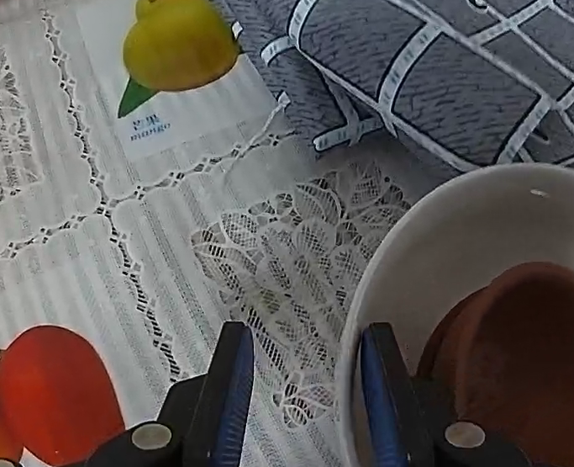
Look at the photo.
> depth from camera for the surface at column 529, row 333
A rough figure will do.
13 cm
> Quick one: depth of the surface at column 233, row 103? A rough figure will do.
21 cm
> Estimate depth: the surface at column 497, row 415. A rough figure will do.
13 cm
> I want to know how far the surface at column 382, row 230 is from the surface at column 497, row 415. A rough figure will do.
8 cm
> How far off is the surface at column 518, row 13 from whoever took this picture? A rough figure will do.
21 cm
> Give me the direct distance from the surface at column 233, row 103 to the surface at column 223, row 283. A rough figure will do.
8 cm
